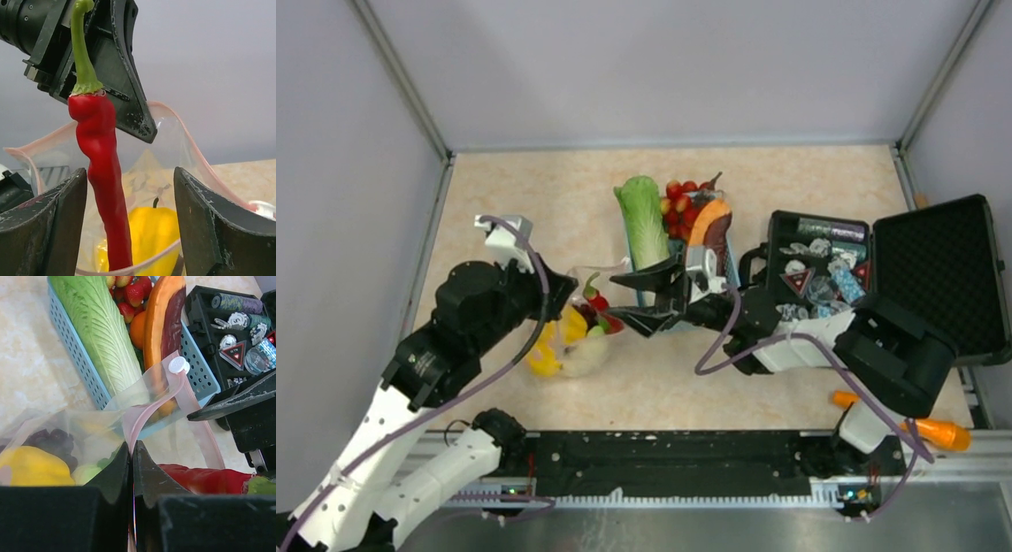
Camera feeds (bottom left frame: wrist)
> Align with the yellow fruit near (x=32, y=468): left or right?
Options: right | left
left
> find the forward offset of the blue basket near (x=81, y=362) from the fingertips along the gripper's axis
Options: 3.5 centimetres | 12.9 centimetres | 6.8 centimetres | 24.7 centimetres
24.7 centimetres
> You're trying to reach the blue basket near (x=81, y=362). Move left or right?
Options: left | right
left
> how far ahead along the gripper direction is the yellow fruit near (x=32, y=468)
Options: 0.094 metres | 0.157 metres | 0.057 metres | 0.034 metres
0.034 metres
